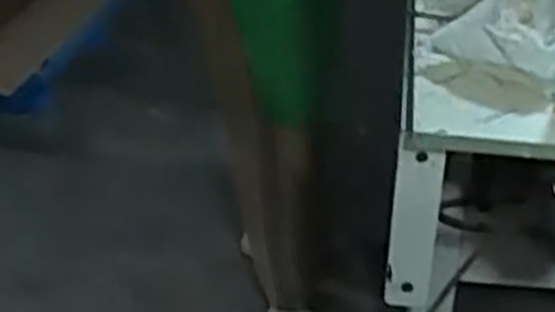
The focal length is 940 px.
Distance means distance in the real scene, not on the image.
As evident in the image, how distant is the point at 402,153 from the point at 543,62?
0.202m

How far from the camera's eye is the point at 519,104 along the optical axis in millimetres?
1030

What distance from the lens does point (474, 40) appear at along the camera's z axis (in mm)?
1078

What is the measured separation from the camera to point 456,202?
144.9 cm

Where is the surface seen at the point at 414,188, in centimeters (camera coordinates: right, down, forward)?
(15.0, 3.6, 102.0)

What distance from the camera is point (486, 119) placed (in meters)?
0.971

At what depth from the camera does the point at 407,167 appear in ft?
3.277

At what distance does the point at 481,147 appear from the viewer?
96.3 cm

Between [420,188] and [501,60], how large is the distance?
0.173 meters

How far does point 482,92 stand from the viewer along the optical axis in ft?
3.469

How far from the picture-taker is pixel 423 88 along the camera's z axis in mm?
1032

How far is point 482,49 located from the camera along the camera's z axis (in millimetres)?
1088

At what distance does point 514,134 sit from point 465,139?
0.171ft

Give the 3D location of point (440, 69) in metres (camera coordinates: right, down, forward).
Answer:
(0.188, -0.100, 1.077)

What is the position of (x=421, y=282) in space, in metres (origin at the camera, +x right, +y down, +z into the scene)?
(0.168, 0.148, 1.093)

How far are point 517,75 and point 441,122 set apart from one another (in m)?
0.137

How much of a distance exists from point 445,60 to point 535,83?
0.112 m
